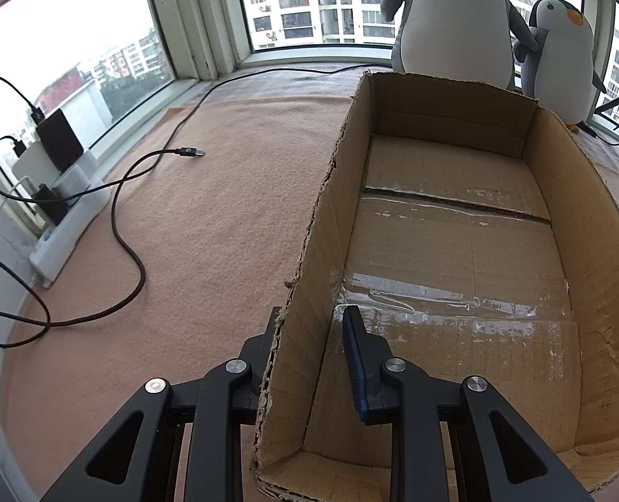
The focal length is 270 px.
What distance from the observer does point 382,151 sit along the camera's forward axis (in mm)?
204

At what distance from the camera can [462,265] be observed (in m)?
0.139

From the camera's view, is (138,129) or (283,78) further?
(283,78)

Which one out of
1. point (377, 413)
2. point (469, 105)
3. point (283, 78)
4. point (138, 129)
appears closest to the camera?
point (377, 413)

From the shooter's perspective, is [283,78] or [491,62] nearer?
[491,62]

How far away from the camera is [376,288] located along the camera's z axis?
0.458ft

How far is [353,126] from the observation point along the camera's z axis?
0.146 metres

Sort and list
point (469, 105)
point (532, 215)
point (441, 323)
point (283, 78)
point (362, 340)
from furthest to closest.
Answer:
point (283, 78)
point (469, 105)
point (532, 215)
point (441, 323)
point (362, 340)

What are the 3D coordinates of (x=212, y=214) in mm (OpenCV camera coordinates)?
(-73, -28, 194)

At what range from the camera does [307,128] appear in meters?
0.249

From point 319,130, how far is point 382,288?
17.3cm

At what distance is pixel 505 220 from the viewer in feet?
0.497

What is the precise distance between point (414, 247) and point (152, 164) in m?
0.277

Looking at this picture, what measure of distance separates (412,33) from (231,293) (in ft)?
1.156

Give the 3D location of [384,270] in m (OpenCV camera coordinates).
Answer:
(0.041, 0.011, 0.145)

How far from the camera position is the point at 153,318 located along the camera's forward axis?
0.486 ft

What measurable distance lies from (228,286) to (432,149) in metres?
0.192

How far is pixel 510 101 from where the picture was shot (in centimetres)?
15.4

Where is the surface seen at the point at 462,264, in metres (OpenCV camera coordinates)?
(0.089, 0.008, 0.140)

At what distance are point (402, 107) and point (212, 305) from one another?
21.0 centimetres

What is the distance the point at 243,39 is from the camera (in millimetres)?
393

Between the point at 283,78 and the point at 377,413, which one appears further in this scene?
the point at 283,78

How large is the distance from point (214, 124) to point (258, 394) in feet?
1.006
